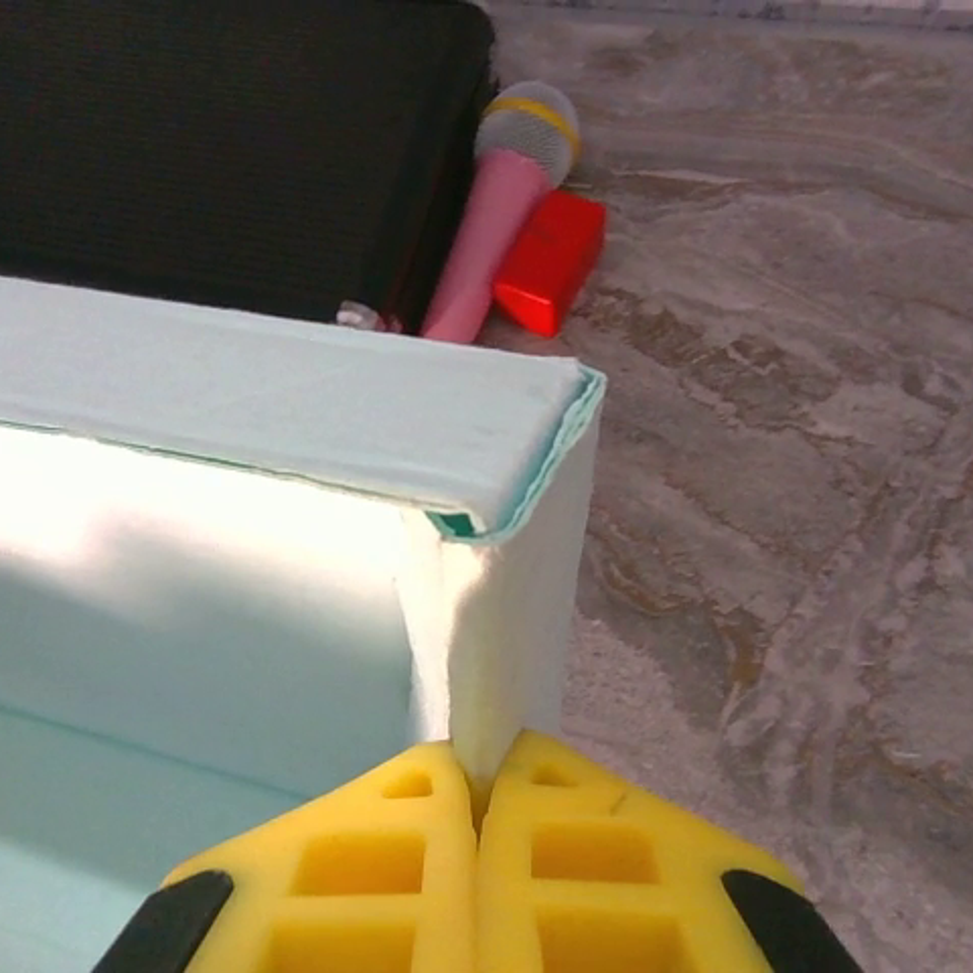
The remaining forward travel before the fingers are even with the pink microphone is 32.0 cm.
The axial distance from the jaws to the red block is 30.1 cm.
Aligning the fingers with the pink microphone, as seen in the wrist camera, takes a vertical move of 3.1 cm up.
